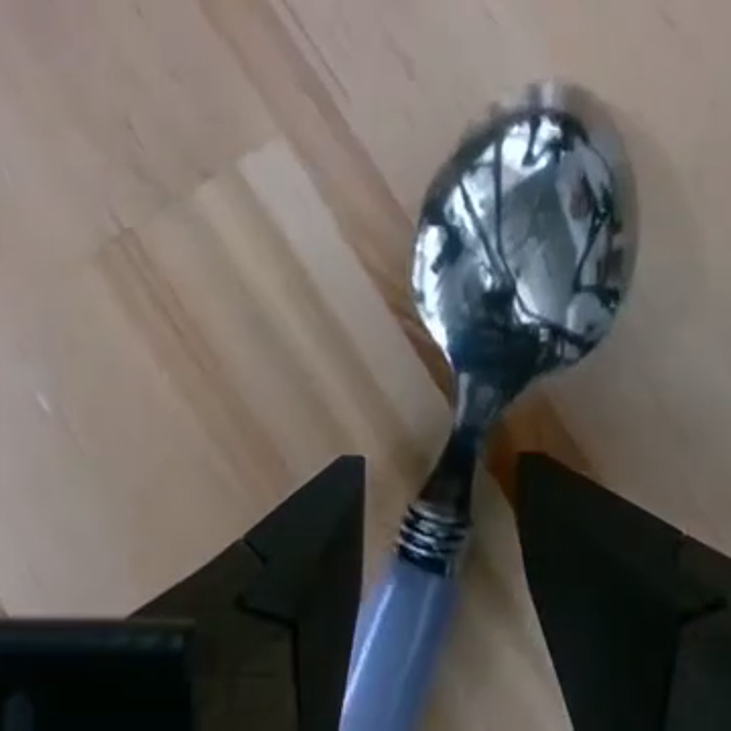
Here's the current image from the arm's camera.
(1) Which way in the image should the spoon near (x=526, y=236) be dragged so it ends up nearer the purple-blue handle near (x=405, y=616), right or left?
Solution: left
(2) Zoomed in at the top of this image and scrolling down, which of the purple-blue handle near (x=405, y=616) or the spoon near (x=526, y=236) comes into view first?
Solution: the spoon
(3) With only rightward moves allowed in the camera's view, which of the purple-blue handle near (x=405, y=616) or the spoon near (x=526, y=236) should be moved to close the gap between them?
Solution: the purple-blue handle
